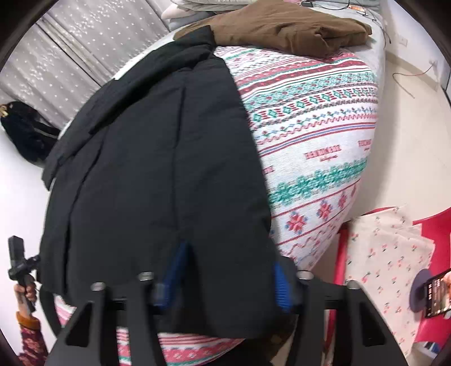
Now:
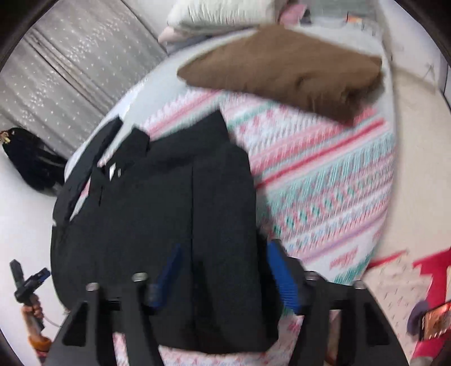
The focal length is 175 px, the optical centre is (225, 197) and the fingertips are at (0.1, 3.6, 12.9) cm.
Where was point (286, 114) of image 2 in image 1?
[265, 54]
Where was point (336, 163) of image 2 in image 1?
[310, 80]
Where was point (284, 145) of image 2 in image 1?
[260, 69]
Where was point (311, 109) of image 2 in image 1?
[289, 50]
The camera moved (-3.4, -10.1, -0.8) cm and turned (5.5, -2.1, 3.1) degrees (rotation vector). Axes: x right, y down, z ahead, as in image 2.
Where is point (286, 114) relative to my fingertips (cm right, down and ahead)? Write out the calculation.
In image 1: (265, 54)
Lens distortion: too large to triangulate
Depth by eye ≈ 26.4 cm
Right of the camera ≈ 10.4 cm
Down from the camera ≈ -14.3 cm
From the fingertips = (right, down, depth) - fingertips = (10.4, -14.3, 26.4) - (0.1, 3.6, 12.9) = (10.3, -17.9, 13.5) cm
Between the fingers? no
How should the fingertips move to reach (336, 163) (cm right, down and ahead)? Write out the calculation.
In image 1: (310, 80)
Lens distortion: too large to triangulate
Depth by eye ≈ 19.4 cm
Right of the camera ≈ 14.5 cm
Down from the camera ≈ -4.4 cm
From the fingertips = (right, down, depth) - fingertips = (14.5, -4.4, 19.4) - (0.1, 3.6, 12.9) = (14.4, -8.0, 6.5) cm
Between the fingers? no
